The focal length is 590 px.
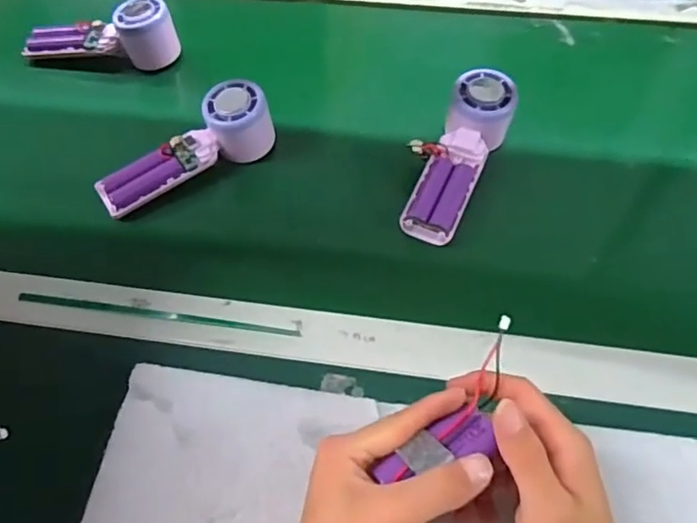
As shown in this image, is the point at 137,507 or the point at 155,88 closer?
the point at 137,507

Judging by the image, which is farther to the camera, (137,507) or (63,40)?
(63,40)

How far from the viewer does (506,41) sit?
2.587ft

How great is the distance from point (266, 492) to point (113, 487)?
9.5cm

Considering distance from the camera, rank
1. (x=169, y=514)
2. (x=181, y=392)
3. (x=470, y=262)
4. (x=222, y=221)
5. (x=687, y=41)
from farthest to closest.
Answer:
(x=687, y=41) > (x=470, y=262) > (x=222, y=221) > (x=181, y=392) > (x=169, y=514)

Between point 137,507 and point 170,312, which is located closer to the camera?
point 137,507

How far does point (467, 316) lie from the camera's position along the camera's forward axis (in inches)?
24.24

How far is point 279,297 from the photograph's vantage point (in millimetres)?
593

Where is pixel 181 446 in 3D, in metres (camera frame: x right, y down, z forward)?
(-0.110, 0.119, 0.382)

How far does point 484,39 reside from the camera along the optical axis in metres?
0.795

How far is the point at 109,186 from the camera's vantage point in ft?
1.615

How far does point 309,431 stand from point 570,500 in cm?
16.1

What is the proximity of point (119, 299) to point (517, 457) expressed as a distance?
304 mm

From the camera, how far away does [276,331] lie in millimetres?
438

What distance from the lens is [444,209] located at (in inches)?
19.29

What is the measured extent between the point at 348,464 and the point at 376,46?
2.128 feet

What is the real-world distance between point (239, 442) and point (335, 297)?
0.245 metres

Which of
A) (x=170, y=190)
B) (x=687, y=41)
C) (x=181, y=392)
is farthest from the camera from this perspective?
(x=687, y=41)

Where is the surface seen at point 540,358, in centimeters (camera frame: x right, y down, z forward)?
(13.5, 6.7, 43.9)

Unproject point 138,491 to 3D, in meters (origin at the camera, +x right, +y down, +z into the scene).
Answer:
(-0.131, 0.141, 0.364)

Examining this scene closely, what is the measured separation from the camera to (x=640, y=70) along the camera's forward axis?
73.1cm

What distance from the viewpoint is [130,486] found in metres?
0.365

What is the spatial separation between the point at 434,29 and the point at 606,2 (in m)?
0.219
